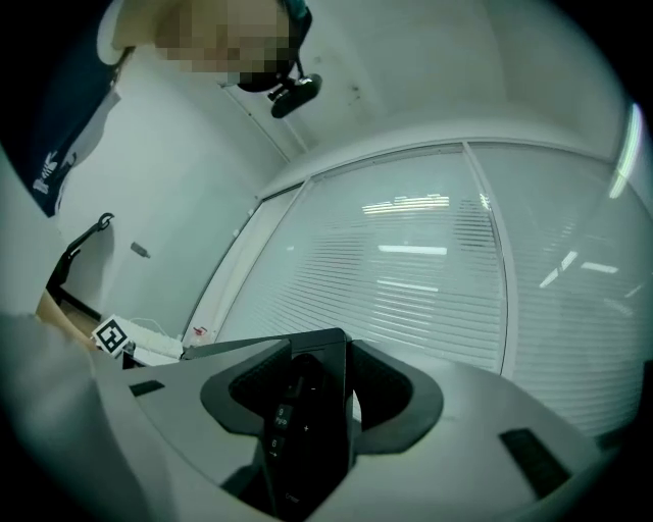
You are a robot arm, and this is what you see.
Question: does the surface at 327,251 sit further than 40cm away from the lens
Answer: Yes

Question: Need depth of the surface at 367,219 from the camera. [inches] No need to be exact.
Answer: Roughly 27in

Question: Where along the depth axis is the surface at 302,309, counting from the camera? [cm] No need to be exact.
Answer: Roughly 60cm

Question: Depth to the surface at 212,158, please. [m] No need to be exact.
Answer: Roughly 1.41m

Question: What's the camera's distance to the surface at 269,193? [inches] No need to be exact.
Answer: Roughly 69in

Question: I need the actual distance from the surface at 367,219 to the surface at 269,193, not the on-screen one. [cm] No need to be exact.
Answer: Roughly 154cm

